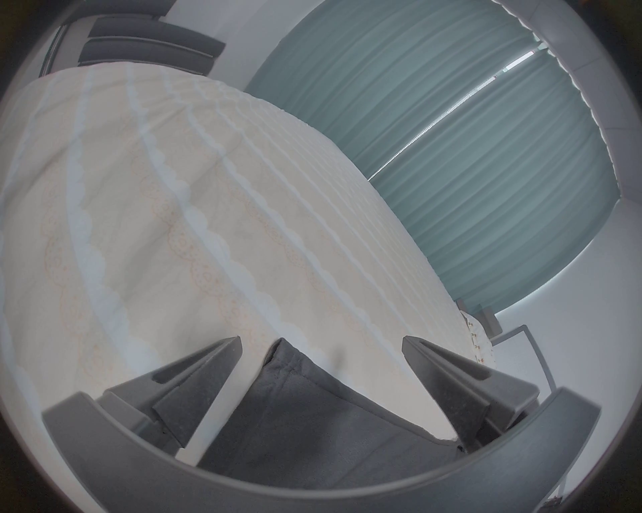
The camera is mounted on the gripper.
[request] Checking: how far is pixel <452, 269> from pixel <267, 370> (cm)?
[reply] 165.2 centimetres.
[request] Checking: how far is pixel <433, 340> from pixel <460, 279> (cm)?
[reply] 136.2 centimetres.
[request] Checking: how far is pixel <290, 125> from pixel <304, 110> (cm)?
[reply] 117.4 centimetres.
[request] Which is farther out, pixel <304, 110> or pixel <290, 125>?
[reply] Pixel <304, 110>.
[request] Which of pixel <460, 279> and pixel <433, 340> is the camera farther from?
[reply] Pixel <460, 279>.
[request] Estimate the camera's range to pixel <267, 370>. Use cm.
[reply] 8.7 centimetres.
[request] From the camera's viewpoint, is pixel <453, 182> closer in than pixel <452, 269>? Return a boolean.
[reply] True
